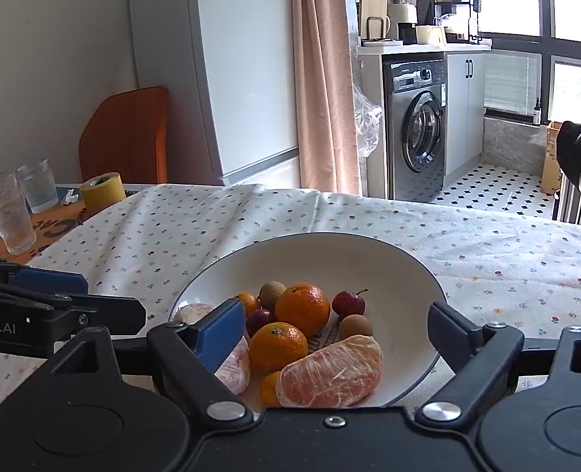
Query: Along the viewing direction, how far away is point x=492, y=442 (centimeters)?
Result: 4.4
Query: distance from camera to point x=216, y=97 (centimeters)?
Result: 100.4
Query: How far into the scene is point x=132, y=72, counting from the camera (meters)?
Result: 1.278
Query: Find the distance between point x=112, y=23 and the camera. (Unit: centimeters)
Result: 113.6
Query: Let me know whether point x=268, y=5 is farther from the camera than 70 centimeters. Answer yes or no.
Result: Yes.
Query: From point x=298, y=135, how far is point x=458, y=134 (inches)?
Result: 53.5
